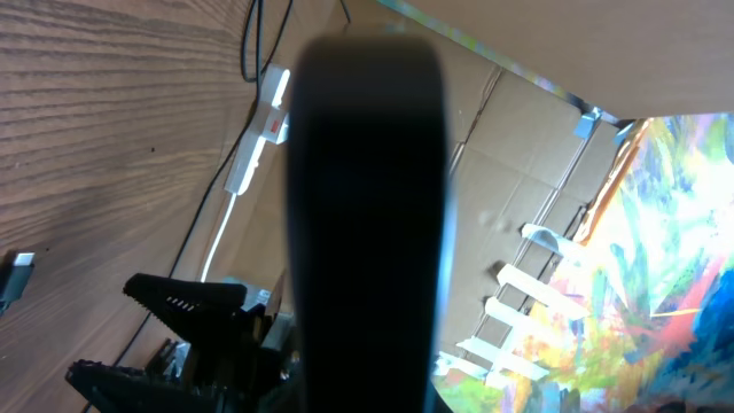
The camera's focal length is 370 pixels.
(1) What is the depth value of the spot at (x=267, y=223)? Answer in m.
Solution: The spot at (x=267, y=223) sits about 1.031 meters away.
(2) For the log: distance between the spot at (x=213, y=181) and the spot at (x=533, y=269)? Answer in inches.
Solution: The distance is about 37.3 inches.
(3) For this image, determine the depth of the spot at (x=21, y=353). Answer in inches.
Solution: Estimated at 9.4 inches.
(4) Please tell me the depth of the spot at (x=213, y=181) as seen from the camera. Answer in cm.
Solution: It's roughly 50.0 centimeters from the lens.
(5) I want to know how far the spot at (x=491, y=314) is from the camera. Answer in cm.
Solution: It's about 114.1 centimeters away.
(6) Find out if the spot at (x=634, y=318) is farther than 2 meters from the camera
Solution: nope
